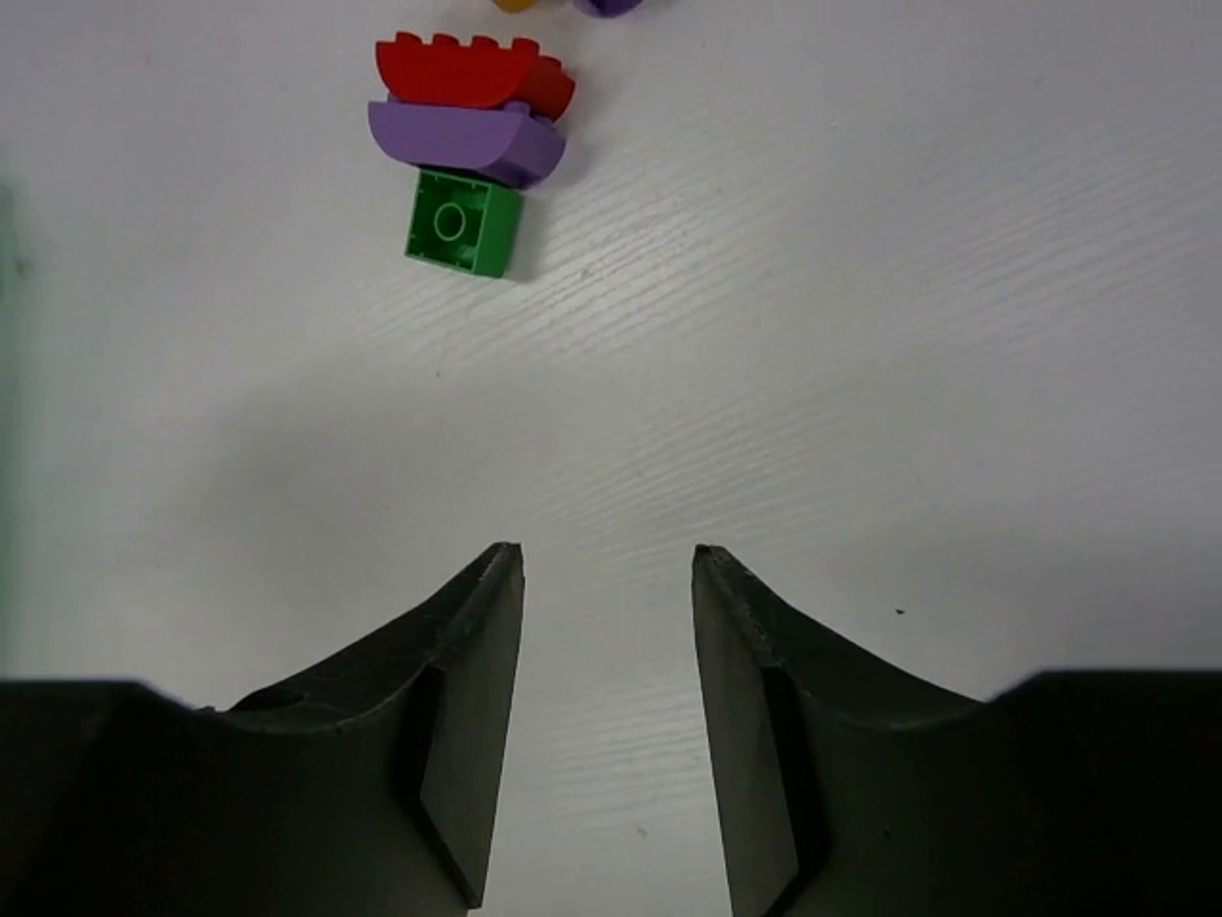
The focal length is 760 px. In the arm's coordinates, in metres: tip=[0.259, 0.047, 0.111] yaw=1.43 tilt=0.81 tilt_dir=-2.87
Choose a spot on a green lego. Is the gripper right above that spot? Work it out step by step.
Green lego: at (464, 218)
Spot straight below the gripper: (744, 474)
Error right in the picture ≈ -0.095 m
Error up in the picture ≈ 0.088 m
Picture right, in the arm's axes = (cos(yaw), sin(yaw)) = (cos(1.43), sin(1.43)) = (0.140, 0.990)
Picture up, in the arm's axes = (-sin(yaw), cos(yaw)) = (-0.990, 0.140)
Move = error right · picture right + error up · picture up = -0.095 · (0.140, 0.990) + 0.088 · (-0.990, 0.140) = (-0.100, -0.082) m
Goal = tip + move = (0.259, 0.047) + (-0.100, -0.082) = (0.159, -0.035) m
Length of the move = √((-0.100)² + (-0.082)²) = 0.129 m
Lined up (within 0.02 m)? 0.129 ≥ 0.02, so no
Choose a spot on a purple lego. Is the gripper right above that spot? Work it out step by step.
Purple lego: at (516, 148)
Spot straight below the gripper: (744, 474)
Error right in the picture ≈ -0.071 m
Error up in the picture ≈ 0.108 m
Picture right, in the arm's axes = (cos(yaw), sin(yaw)) = (cos(1.43), sin(1.43)) = (0.140, 0.990)
Picture up, in the arm's axes = (-sin(yaw), cos(yaw)) = (-0.990, 0.140)
Move = error right · picture right + error up · picture up = -0.071 · (0.140, 0.990) + 0.108 · (-0.990, 0.140) = (-0.117, -0.055) m
Goal = tip + move = (0.259, 0.047) + (-0.117, -0.055) = (0.142, -0.008) m
Length of the move = √((-0.117)² + (-0.055)²) = 0.129 m
Lined up (within 0.02 m)? 0.129 ≥ 0.02, so no
